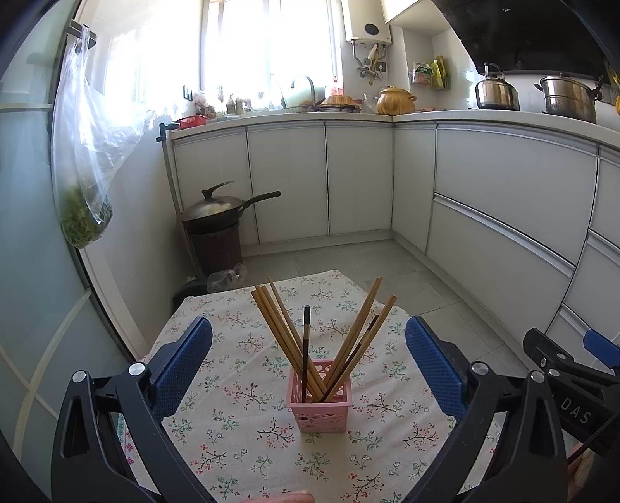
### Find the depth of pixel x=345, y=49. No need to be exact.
132 cm

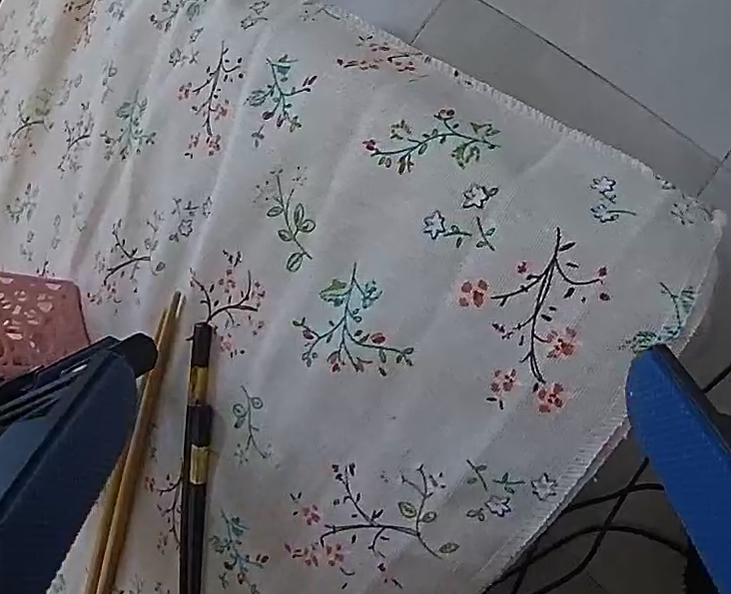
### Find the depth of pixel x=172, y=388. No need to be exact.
31 cm

